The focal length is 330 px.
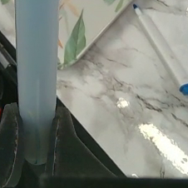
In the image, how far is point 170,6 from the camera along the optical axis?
33.3cm

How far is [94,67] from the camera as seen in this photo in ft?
1.219

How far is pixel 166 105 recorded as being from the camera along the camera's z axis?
1.052ft

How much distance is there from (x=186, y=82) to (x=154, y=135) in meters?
0.058

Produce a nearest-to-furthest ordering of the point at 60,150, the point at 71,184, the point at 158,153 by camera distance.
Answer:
the point at 71,184 → the point at 60,150 → the point at 158,153

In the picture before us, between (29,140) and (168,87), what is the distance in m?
0.240

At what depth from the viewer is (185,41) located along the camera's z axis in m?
0.320

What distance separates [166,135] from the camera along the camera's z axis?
317mm

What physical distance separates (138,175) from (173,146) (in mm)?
44

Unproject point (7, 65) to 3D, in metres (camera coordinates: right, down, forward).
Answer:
(-0.123, -0.041, 0.452)

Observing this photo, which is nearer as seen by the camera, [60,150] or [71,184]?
[71,184]

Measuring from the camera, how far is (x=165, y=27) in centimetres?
33.3

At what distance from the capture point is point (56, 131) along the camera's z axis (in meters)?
0.109

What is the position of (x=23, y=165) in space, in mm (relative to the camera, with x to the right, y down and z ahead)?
(-18, 18, 84)

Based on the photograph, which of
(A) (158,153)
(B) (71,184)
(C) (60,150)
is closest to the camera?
(B) (71,184)

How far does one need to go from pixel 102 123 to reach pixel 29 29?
26.7 centimetres

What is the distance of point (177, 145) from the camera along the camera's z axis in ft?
1.018

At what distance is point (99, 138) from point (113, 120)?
0.084 feet

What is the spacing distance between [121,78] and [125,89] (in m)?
0.013

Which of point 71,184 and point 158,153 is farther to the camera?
point 158,153

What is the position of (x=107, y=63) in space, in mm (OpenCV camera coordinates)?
(14, -34, 363)

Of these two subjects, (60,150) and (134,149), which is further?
(134,149)

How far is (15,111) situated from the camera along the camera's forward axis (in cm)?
13.2
